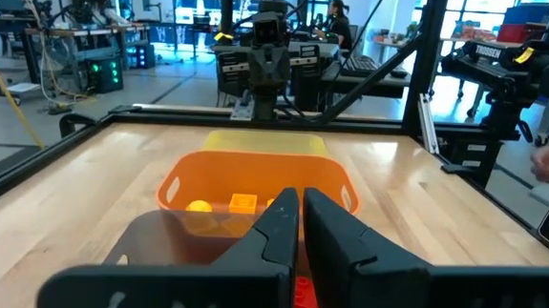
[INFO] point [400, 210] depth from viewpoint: 18in
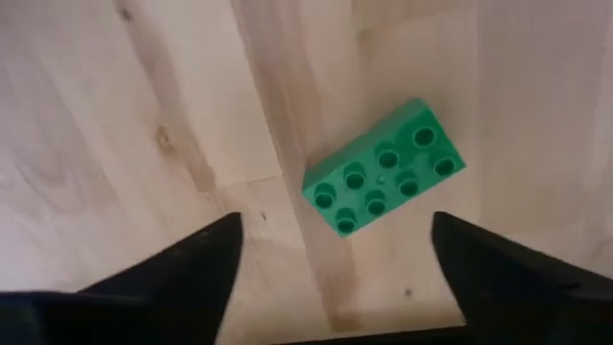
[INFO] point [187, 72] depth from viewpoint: 6in
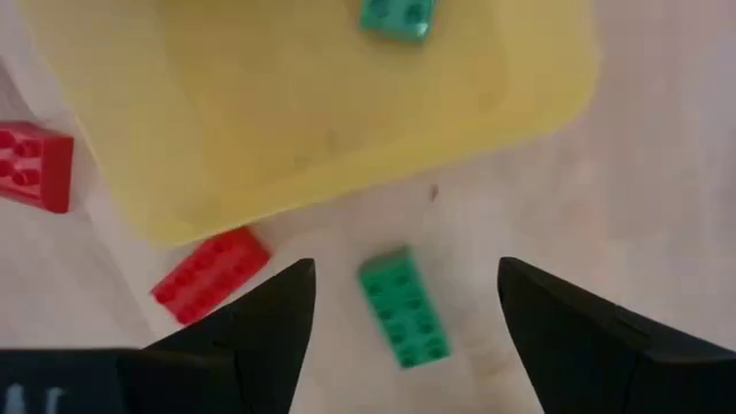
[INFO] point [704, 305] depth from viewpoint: 8in
